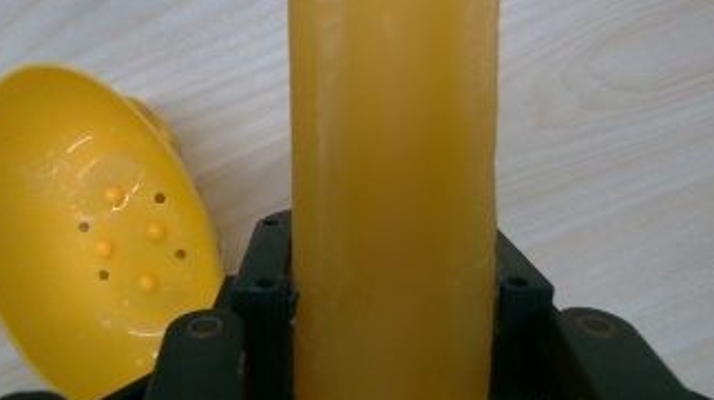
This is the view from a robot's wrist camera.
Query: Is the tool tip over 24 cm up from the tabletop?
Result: No
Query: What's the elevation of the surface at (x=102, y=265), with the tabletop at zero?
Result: It's 2.3 cm up.
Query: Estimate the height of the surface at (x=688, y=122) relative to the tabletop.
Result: It's 0.0 cm up.
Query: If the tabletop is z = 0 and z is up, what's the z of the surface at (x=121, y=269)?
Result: Its height is 2.3 cm.
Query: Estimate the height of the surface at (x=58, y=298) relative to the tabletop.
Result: It's 3.4 cm up.
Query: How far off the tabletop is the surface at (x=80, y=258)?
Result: Its height is 2.4 cm.
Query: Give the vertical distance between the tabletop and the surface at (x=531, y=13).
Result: It's 0.0 cm up.
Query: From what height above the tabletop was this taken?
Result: It's 21.2 cm up.
